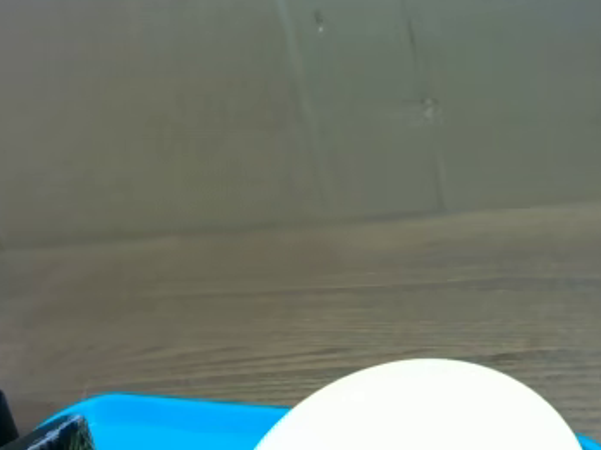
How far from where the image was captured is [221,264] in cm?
69.4

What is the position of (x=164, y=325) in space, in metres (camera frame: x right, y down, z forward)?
(-0.136, 0.102, 0.584)

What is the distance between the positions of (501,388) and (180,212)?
24.04 inches

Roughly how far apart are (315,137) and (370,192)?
9.4cm

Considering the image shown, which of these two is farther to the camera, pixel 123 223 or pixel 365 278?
pixel 123 223

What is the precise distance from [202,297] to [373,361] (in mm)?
253

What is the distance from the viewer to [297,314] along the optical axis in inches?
20.83

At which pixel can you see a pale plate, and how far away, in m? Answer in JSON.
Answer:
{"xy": [415, 433], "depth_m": 0.319}

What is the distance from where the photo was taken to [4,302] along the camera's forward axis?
0.773 metres

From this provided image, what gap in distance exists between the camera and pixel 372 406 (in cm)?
33.7

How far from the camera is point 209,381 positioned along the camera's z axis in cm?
46.7

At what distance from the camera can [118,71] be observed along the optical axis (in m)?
0.768

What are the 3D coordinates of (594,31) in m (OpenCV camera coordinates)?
(0.279, -0.184, 0.508)

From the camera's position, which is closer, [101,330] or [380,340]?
[380,340]

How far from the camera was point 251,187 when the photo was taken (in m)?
0.755

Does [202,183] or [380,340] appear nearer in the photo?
[380,340]

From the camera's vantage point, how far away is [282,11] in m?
0.635

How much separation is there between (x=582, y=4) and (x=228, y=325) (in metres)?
0.454
